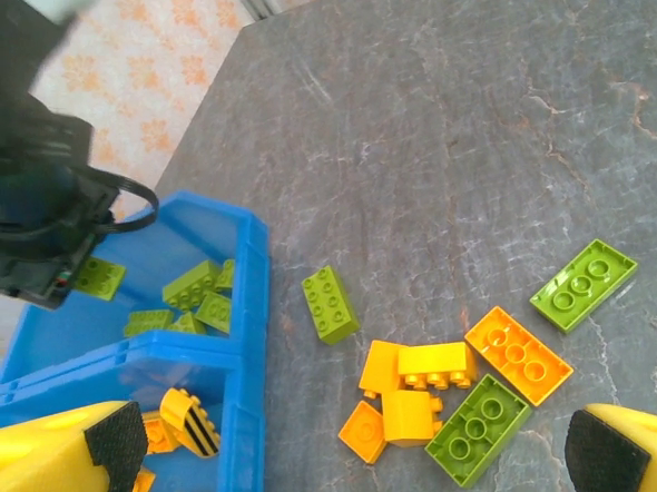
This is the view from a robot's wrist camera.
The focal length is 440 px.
Question: Suppose the image is cut in two down the middle and only the right piece is saved. Is the flat orange plate near x=518, y=355 in the saved piece?
Answer: yes

Question: To make the centring error on the flat orange plate near x=518, y=355 worse, should the camera be rotated right or left?
Answer: left

